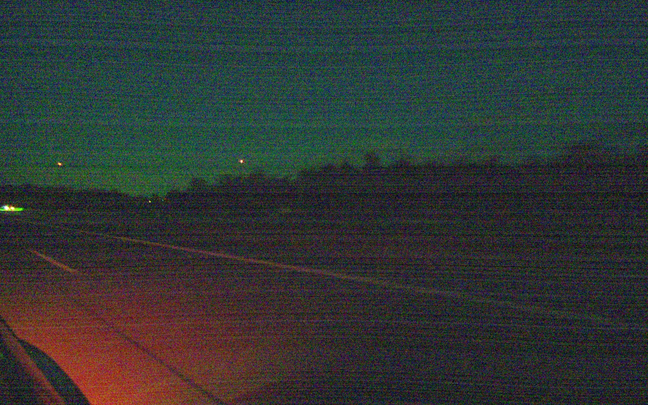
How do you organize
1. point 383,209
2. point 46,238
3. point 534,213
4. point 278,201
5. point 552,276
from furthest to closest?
1. point 278,201
2. point 383,209
3. point 534,213
4. point 46,238
5. point 552,276

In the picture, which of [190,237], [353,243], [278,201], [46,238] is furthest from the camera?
[278,201]

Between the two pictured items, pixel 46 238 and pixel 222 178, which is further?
pixel 222 178

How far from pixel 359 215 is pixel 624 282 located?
3026cm

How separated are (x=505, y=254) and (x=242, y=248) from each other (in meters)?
8.54

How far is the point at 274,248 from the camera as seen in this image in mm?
11702

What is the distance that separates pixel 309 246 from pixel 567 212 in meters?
21.7

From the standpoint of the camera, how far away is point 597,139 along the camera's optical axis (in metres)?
23.7

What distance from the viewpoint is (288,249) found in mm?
11211

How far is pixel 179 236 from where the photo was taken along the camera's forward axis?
16.6 meters

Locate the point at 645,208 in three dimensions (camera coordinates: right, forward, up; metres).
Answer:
(20.26, 20.92, -0.40)

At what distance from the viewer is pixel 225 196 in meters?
53.5

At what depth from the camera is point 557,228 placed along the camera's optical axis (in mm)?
20523

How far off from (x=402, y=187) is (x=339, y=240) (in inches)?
1091

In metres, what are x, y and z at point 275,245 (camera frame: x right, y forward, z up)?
(-1.52, 11.76, -1.49)

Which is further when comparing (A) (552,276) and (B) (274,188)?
(B) (274,188)

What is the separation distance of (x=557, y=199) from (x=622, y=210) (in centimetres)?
356

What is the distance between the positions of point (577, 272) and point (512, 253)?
3.56 ft

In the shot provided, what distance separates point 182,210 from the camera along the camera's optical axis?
6478cm

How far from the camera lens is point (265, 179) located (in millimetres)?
51592

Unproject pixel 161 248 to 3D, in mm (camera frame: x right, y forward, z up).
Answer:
(-5794, 12412, -1687)

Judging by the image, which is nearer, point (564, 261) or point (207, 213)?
point (564, 261)

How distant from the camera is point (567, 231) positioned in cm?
2020
